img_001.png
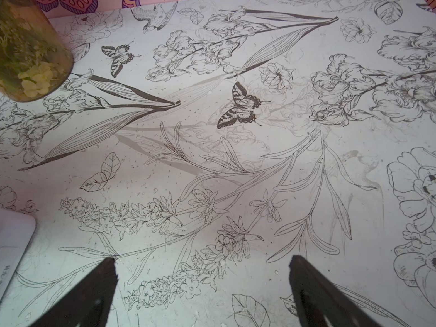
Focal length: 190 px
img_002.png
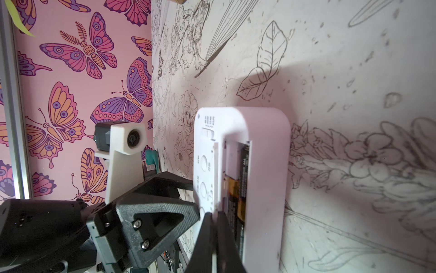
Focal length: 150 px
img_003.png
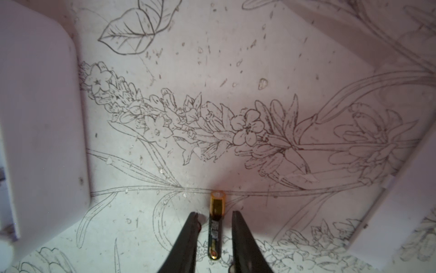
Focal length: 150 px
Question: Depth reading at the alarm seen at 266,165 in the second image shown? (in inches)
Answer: about 4 in

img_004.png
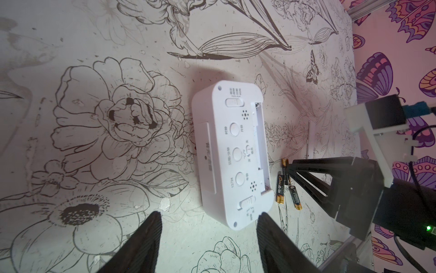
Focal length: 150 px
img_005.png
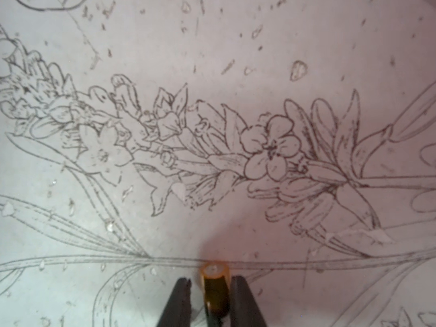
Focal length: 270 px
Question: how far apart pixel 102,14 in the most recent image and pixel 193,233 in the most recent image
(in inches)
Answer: about 3 in

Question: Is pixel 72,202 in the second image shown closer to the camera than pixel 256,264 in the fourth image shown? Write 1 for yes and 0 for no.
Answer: 1

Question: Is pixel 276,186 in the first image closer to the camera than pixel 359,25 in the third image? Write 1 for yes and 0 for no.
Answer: 0

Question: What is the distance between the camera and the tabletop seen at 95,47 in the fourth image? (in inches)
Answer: about 5 in

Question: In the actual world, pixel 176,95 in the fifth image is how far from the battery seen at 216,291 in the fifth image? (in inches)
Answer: about 3 in

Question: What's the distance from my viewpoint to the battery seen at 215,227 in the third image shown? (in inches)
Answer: about 4 in

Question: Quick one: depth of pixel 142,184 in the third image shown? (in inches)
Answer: about 5 in

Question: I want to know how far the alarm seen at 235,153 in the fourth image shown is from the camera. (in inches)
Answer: about 6 in

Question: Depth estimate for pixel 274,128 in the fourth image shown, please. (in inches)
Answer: about 11 in

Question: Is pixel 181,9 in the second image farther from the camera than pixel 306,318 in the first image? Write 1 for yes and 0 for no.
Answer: 1

